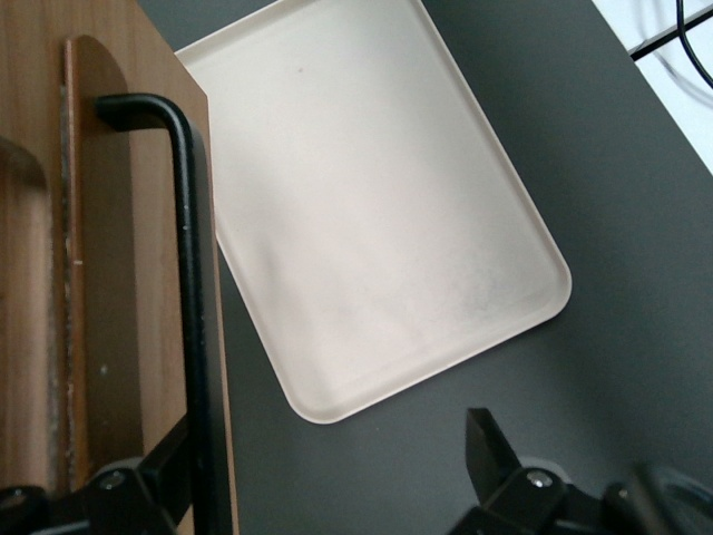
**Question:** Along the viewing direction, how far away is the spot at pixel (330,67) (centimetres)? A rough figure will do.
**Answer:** The depth is 42cm.

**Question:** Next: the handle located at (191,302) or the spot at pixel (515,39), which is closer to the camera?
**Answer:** The handle located at (191,302) is the nearer one.

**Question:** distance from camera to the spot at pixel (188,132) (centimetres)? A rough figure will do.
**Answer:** Somewhere near 14cm.

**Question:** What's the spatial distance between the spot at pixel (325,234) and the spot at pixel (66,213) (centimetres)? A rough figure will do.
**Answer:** Estimated: 28cm.

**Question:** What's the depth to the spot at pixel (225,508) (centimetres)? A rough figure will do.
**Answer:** About 12cm from the camera.

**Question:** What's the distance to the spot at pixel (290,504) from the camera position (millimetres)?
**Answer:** 377mm.

